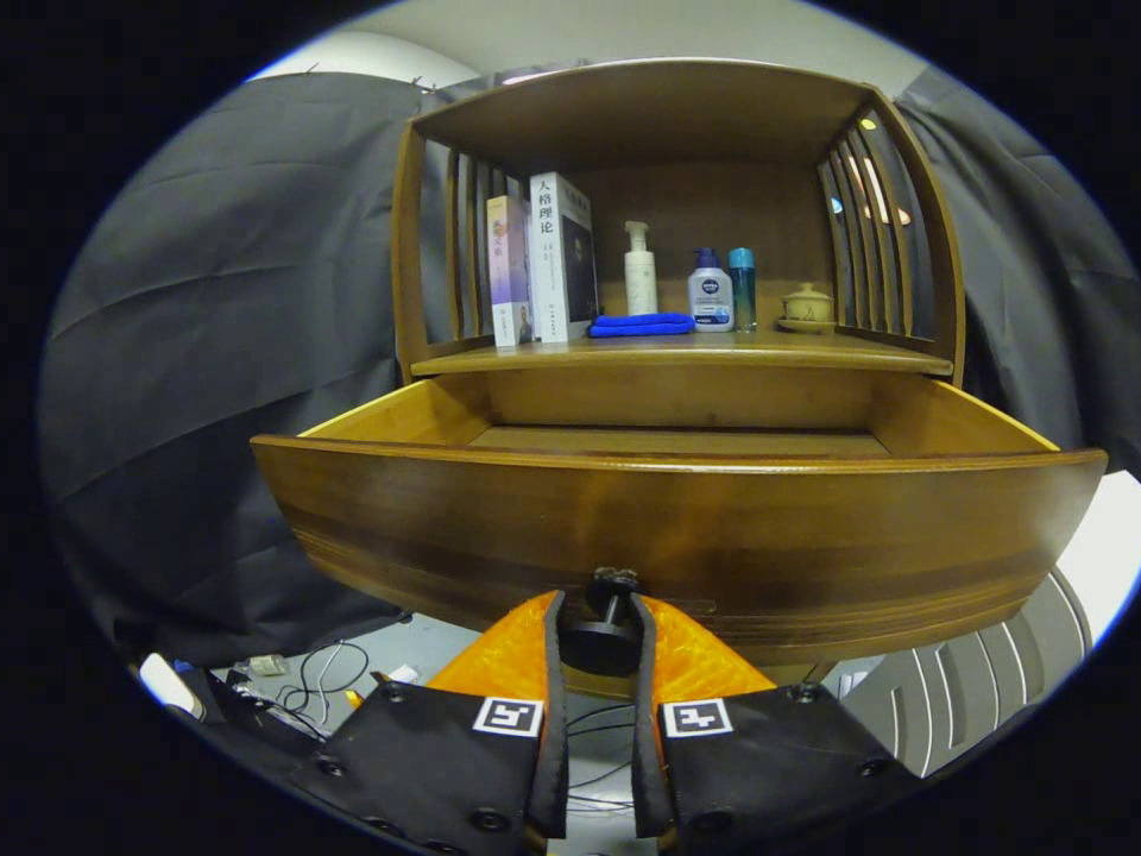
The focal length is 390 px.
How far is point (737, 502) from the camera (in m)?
0.124
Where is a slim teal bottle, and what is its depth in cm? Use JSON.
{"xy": [743, 288], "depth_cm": 48.4}
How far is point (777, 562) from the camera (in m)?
0.131
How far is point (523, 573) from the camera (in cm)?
16.6
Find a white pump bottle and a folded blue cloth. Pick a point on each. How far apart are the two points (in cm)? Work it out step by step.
White pump bottle: at (642, 271), depth ≈ 50.3 cm
Folded blue cloth: at (642, 321), depth ≈ 48.2 cm
Offset in the image plane ≈ 9.9 cm
Depth offset = 50.3 − 48.2 = 2.1 cm
Straight-line distance = √(offset in the image plane² + depth offset²) = √(9.9² + 2.1²) = 10.1 cm
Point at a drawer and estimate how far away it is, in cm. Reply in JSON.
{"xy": [669, 535], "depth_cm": 13.6}
